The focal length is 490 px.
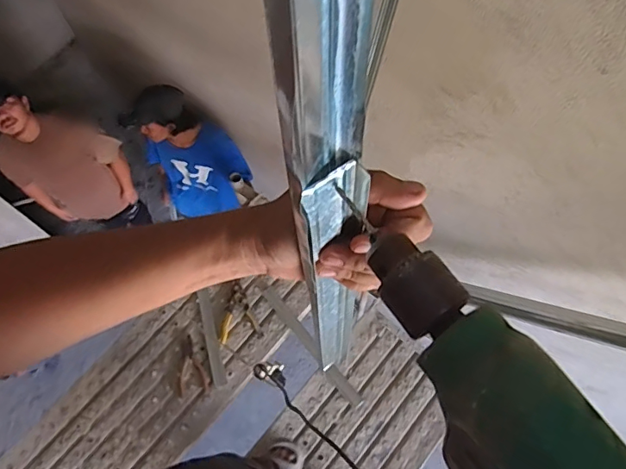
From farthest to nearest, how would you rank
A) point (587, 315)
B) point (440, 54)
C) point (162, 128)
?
point (162, 128) > point (587, 315) > point (440, 54)

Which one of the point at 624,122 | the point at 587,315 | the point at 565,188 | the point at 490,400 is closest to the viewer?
the point at 490,400

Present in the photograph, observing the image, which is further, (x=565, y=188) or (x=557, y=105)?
(x=565, y=188)

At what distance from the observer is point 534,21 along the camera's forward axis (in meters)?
0.97

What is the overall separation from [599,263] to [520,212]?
0.27 m

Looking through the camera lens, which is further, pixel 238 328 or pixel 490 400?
pixel 238 328

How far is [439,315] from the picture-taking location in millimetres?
210

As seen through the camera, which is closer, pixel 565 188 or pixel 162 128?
pixel 565 188

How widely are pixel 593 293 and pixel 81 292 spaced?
5.230ft

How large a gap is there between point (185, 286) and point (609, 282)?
58.91 inches

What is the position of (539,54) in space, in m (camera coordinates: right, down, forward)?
(0.468, -0.372, 1.019)

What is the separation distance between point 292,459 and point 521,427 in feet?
4.35

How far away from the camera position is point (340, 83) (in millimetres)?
200

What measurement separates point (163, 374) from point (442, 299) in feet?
4.84

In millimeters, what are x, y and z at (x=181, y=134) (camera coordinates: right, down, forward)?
(-601, -455, 2251)

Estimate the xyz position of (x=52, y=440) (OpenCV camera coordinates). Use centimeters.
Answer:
(-79.2, 62.7, 149.5)

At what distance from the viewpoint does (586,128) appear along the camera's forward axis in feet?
3.62

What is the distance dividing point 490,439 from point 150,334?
153.3 centimetres

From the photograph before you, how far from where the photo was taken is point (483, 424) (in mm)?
187

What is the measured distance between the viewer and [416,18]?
113.2cm

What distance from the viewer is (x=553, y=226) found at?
1.45m

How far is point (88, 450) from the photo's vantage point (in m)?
1.46

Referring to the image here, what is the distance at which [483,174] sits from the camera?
1.39m
